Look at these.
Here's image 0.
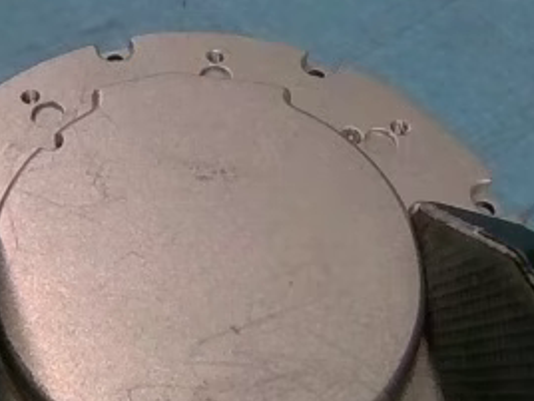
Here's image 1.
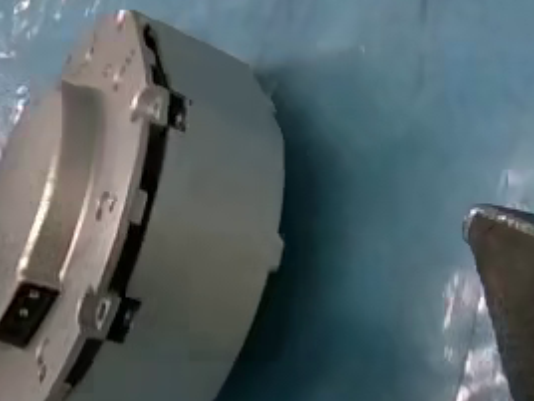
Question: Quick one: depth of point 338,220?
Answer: Approximately 151 mm.

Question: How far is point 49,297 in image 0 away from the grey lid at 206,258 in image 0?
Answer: Approximately 19 mm.

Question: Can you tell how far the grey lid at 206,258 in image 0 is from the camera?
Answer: Approximately 96 mm.

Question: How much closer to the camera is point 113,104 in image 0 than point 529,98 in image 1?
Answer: 23 mm.

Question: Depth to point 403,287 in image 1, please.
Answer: Approximately 136 mm.

